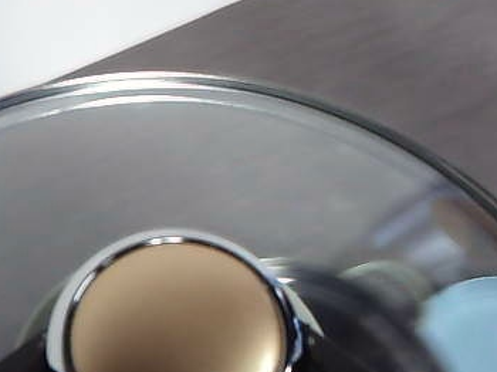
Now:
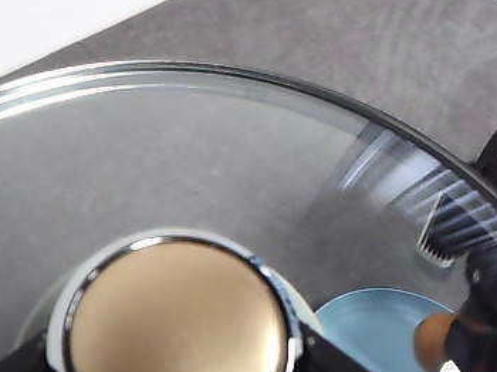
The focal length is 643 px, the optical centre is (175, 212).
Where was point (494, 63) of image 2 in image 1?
out of view
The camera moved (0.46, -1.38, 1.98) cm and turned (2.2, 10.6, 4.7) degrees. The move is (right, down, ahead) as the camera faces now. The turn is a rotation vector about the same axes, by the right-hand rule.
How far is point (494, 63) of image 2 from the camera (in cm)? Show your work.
Match in image 1: out of view, so can't triangulate
Estimated depth ≈ 88.9 cm
